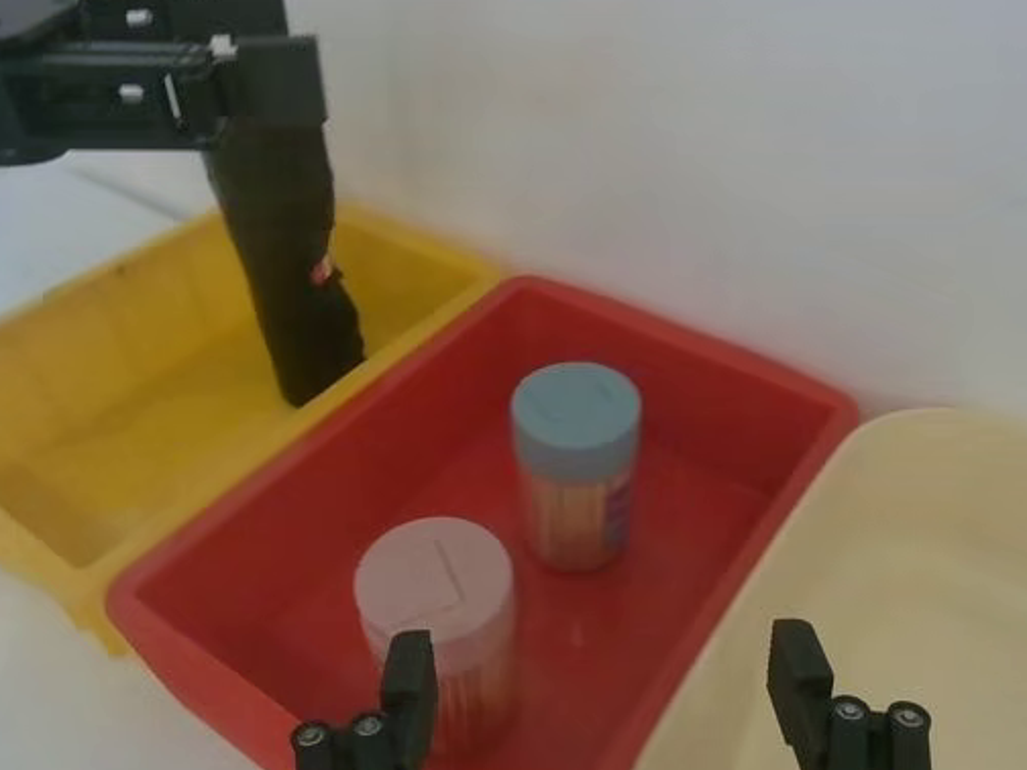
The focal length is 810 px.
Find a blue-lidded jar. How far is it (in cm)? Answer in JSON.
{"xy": [575, 412], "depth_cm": 30.6}
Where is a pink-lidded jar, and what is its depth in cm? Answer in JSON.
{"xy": [435, 575], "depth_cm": 25.3}
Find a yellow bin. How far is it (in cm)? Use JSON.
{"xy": [90, 418], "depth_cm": 42.2}
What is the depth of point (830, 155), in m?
0.298
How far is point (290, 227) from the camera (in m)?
0.349
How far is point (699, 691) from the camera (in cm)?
24.1
